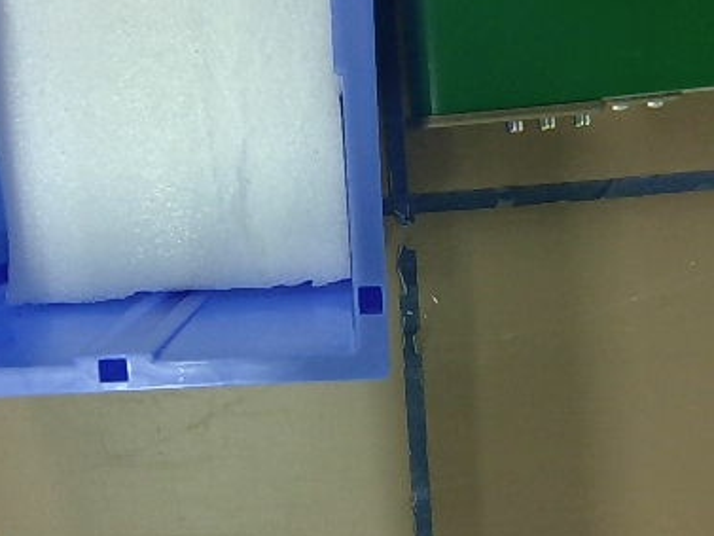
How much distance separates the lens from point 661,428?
1.537ft

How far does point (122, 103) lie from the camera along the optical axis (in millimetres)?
405

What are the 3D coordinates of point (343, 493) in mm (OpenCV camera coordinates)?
(-7, 122, 472)

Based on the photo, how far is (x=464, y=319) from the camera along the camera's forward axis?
45.9 cm

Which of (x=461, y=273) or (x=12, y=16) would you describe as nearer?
(x=12, y=16)

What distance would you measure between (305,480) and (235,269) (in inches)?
5.08

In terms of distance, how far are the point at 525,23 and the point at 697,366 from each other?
21.1 centimetres

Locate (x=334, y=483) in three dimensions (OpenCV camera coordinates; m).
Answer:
(-0.012, 0.116, 0.472)

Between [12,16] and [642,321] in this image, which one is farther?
[642,321]

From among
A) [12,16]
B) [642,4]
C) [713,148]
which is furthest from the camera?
[713,148]

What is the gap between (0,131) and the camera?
405mm

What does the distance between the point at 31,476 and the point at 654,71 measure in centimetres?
37.1

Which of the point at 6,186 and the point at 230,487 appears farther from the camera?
the point at 230,487

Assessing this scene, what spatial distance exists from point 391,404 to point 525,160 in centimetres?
14.5

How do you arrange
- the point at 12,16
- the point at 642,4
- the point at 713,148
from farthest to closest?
the point at 713,148
the point at 12,16
the point at 642,4

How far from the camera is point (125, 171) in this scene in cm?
41.0

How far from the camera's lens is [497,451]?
470 millimetres

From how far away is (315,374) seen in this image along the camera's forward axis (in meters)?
0.321

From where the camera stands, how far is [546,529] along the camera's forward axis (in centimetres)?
47.6

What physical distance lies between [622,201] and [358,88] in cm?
19.6

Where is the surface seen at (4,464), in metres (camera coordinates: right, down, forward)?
(-0.191, 0.107, 0.469)

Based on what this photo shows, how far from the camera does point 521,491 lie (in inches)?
18.62

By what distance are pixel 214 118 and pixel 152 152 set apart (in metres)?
0.034
